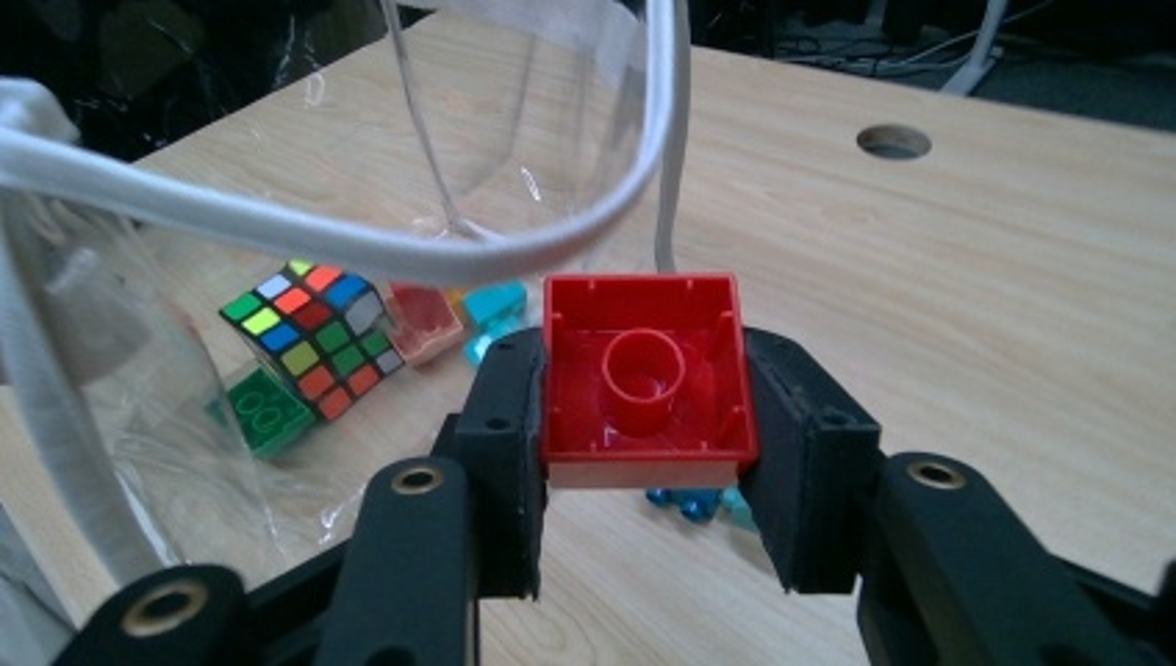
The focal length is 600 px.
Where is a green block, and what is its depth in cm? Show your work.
Position in the image: (264, 412)
Edge pixels: (246, 428), (289, 390)
Apparent span = √((289 − 246)² + (428 − 390)²) = 57 px
True span ≈ 2.6 cm
Distance from the camera = focal length × true span / apparent span = 600 × 2.6 / 57 = 27.4 cm
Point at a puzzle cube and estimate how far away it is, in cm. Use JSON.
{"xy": [312, 337], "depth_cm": 27.6}
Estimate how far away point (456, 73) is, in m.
0.583
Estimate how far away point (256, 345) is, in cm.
27.3
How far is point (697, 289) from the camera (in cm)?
10.8
